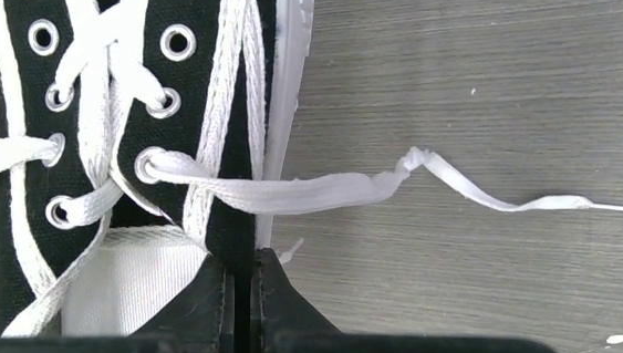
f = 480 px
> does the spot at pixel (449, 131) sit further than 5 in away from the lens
Yep.
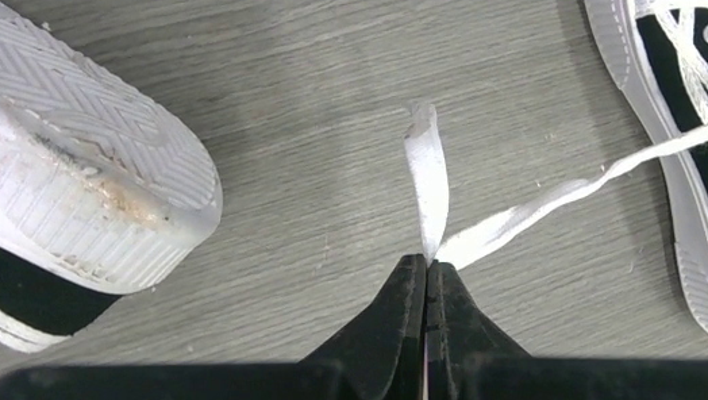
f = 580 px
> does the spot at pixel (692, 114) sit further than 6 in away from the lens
Yep.
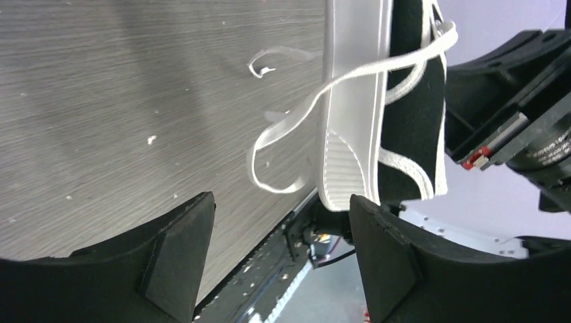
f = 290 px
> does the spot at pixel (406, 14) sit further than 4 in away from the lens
Yep.
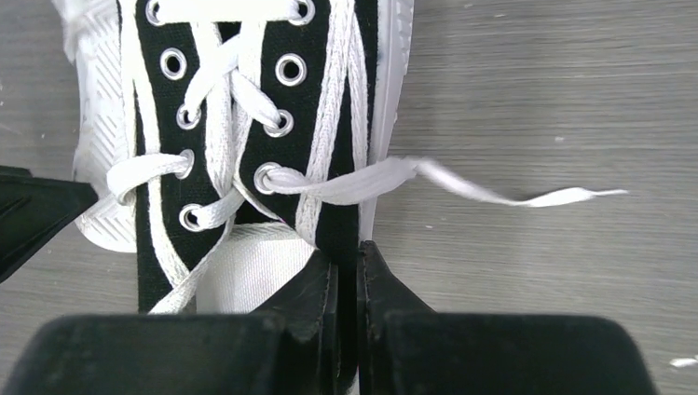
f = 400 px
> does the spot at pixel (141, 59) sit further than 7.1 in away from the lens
Nope.
